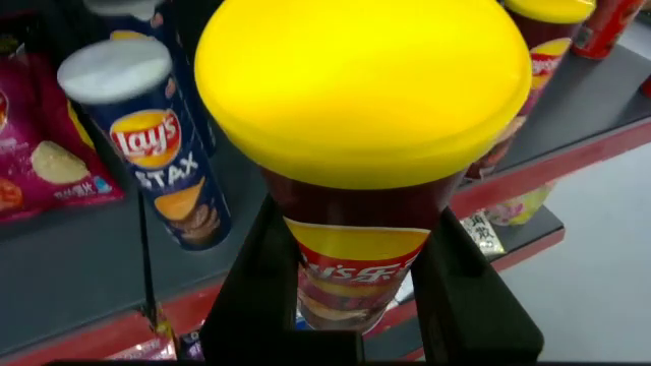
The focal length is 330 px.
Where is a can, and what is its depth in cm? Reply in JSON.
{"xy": [116, 76], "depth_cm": 20.4}
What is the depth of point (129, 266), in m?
0.349
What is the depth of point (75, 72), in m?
0.206
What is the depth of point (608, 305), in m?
1.250
